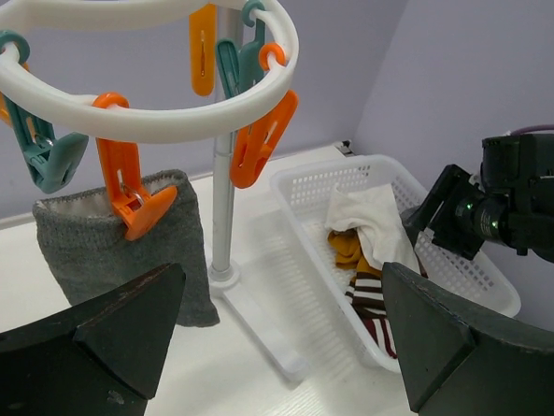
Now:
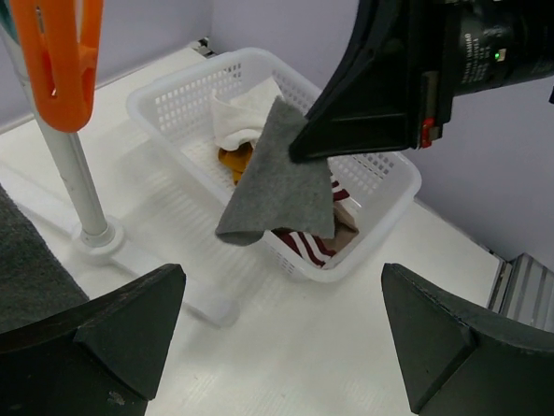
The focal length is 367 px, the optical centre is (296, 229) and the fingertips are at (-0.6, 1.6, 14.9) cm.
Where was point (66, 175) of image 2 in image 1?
[217, 219]
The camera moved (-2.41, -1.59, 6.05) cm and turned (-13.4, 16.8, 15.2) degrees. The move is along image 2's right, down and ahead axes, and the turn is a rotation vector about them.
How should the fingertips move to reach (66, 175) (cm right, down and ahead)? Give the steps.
In image 1: (217, 219)
Lens distortion: small, but the parallax is too slight for a reliable depth
Depth ≈ 31.0 cm
Right of the camera ≈ -19.6 cm
Down from the camera ≈ -4.6 cm
Offset = (right, down, depth) - fingertips = (-19.6, -4.6, 31.0) - (-0.6, 1.6, 14.9) = (-19.0, -6.2, 16.1) cm
Would closing now pinch that exact spot? no
